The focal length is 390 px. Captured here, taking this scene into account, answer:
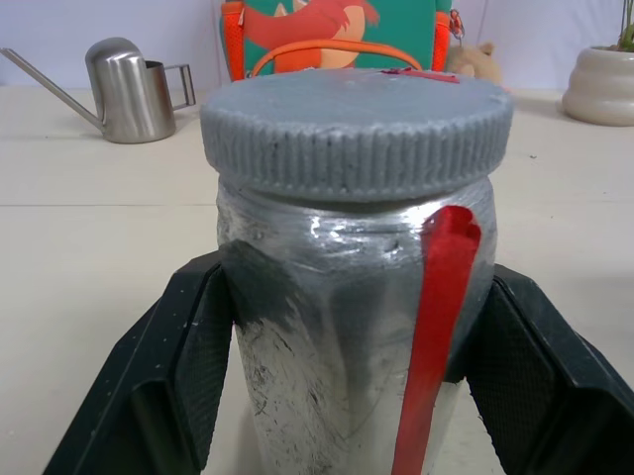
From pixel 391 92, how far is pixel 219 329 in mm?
56

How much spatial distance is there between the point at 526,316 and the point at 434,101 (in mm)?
39

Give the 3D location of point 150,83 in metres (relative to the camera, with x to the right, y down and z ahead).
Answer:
(-0.168, -0.159, 0.398)

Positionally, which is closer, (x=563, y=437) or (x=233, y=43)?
(x=563, y=437)

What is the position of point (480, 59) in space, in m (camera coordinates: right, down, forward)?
(0.204, -0.219, 0.474)

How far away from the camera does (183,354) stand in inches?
2.40

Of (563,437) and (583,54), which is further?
(583,54)

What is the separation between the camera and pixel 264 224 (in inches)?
2.47

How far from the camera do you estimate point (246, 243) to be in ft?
0.219

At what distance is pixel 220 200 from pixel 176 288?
0.75 inches

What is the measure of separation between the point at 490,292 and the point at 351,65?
410mm

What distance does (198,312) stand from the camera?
6.8 cm

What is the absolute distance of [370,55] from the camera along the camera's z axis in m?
0.429

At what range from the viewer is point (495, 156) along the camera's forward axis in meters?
0.062

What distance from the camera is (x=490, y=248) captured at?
0.067m

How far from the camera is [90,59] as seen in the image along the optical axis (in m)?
0.376

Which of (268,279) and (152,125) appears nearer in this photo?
(268,279)

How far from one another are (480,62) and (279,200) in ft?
1.661

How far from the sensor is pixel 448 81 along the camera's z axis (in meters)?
0.078

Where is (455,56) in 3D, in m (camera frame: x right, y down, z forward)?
(0.172, -0.222, 0.472)
